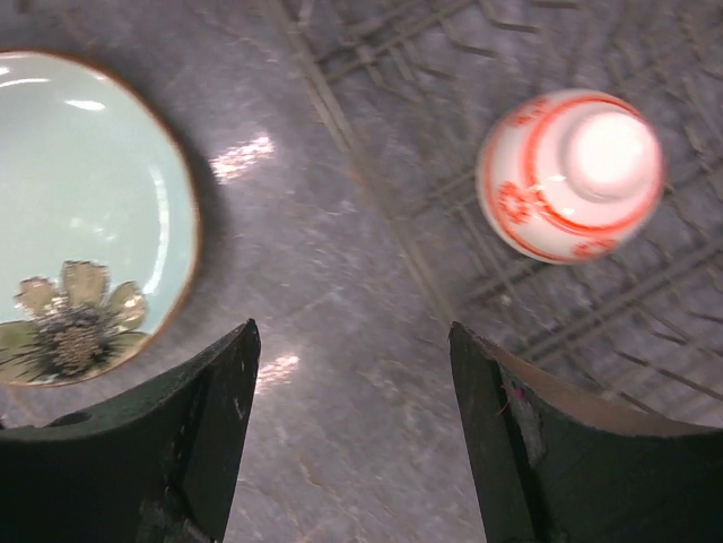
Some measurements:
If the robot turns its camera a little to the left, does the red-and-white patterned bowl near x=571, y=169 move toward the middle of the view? no
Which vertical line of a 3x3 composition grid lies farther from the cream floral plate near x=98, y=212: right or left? right
